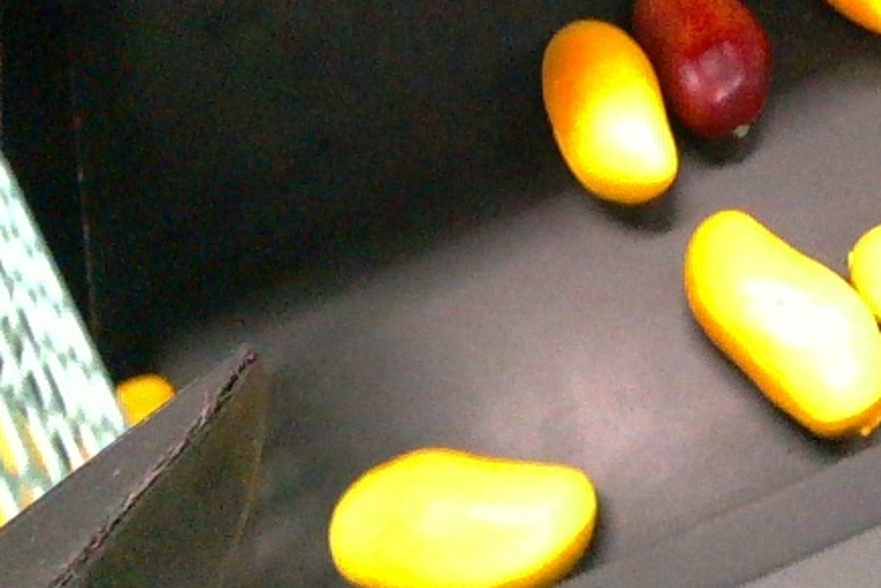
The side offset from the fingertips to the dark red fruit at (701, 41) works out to eight centimetres to the right.
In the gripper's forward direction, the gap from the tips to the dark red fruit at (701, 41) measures thirty-four centimetres.
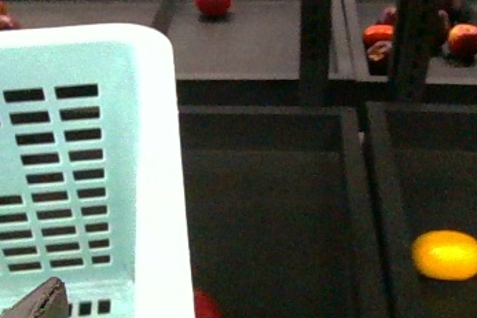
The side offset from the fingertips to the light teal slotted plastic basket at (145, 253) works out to five centimetres to the left.
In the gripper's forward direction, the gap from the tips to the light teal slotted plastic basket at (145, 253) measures nine centimetres.
